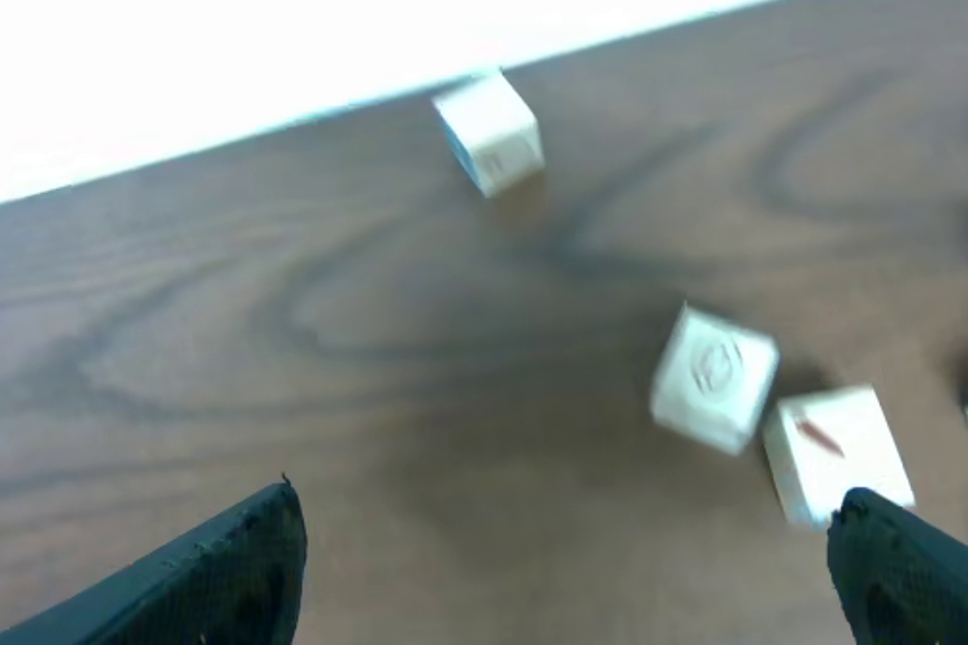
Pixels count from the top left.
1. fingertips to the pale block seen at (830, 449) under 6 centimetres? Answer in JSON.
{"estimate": false}
